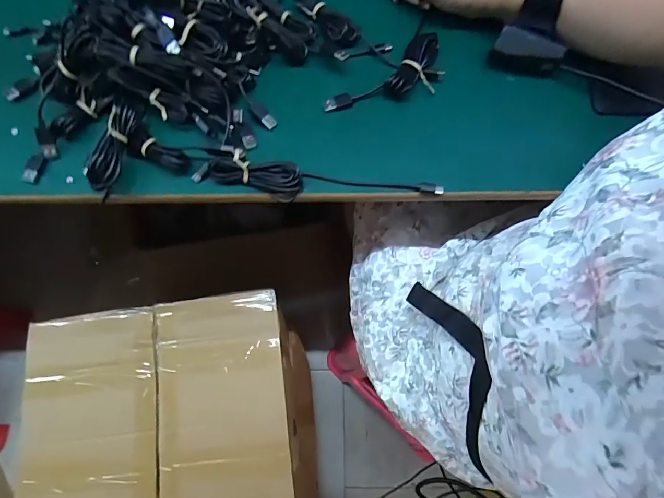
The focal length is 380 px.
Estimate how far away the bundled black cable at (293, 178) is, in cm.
37.6
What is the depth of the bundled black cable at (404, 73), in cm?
41.3
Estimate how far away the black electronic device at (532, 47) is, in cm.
40.1
